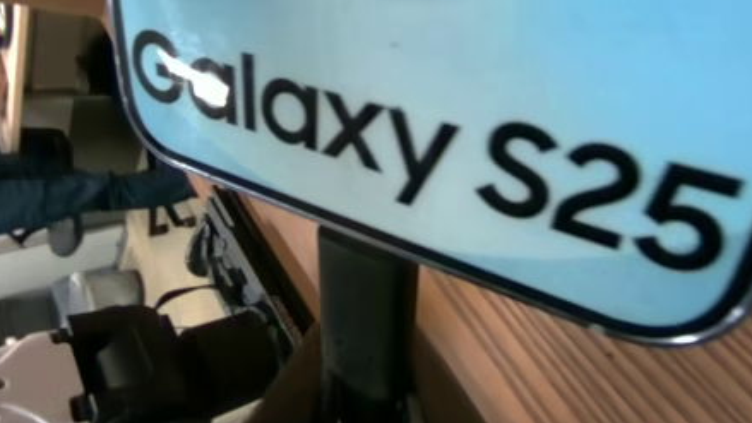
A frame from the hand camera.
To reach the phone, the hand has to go right.
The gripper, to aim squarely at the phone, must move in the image up.
